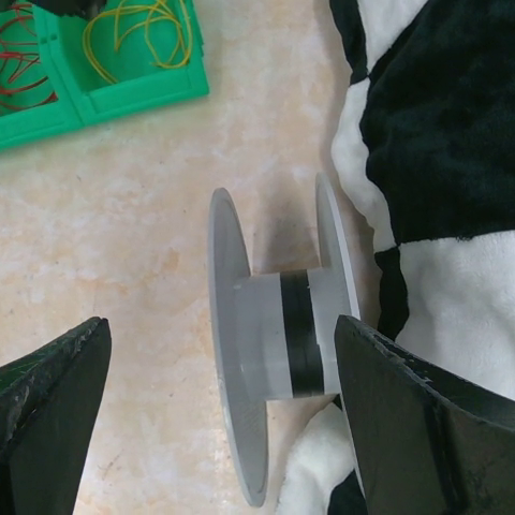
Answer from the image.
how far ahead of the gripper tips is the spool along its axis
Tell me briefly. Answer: For the fingertips to be even with the spool, the arm must advance 2.8 inches.
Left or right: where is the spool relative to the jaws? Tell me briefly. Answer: To bring the tool in line with the spool, nudge it right.
